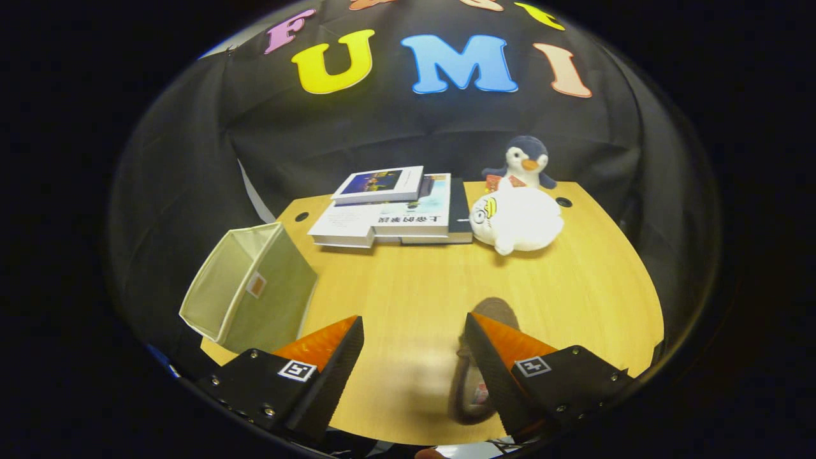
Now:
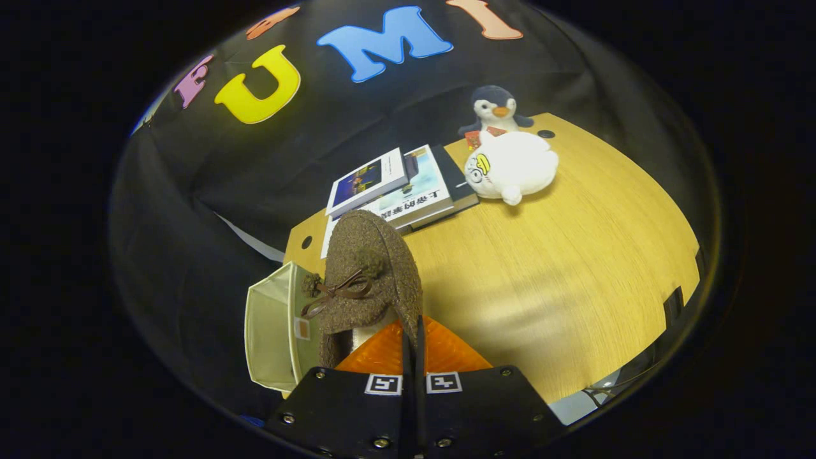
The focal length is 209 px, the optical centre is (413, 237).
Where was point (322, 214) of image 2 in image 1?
[327, 197]
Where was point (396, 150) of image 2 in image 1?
[420, 168]
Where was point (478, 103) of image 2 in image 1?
[512, 150]
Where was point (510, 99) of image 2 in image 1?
[543, 155]
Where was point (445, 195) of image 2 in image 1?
[443, 223]
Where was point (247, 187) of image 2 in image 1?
[274, 146]
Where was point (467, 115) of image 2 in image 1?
[497, 158]
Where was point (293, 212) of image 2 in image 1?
[303, 185]
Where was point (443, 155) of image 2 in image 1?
[459, 188]
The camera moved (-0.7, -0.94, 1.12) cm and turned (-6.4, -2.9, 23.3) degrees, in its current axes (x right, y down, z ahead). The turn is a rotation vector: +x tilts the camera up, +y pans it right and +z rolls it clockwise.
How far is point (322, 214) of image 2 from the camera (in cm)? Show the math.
Match in image 1: (327, 197)
Lens distortion: too large to triangulate
Depth by eye: about 72.8 cm
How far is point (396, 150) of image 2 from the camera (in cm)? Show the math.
Match in image 1: (420, 168)
Lens distortion: too large to triangulate
Depth by eye: about 53.7 cm
